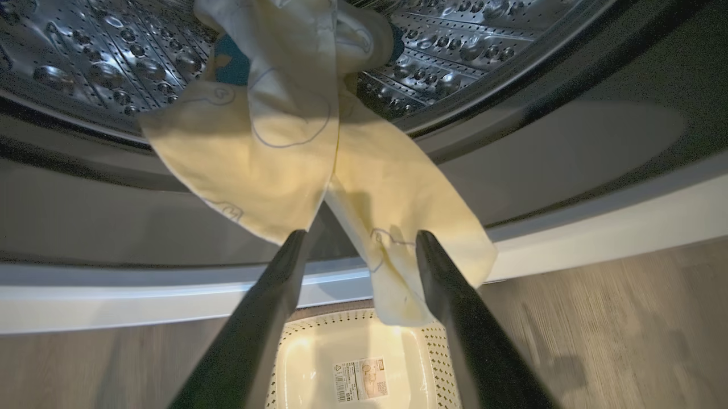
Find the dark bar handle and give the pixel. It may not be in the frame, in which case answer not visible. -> not visible
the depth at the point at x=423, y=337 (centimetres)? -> 45 cm.
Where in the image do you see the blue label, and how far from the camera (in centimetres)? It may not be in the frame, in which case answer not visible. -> not visible
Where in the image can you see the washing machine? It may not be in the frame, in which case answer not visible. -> x=568, y=147
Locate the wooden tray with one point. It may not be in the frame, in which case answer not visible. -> not visible
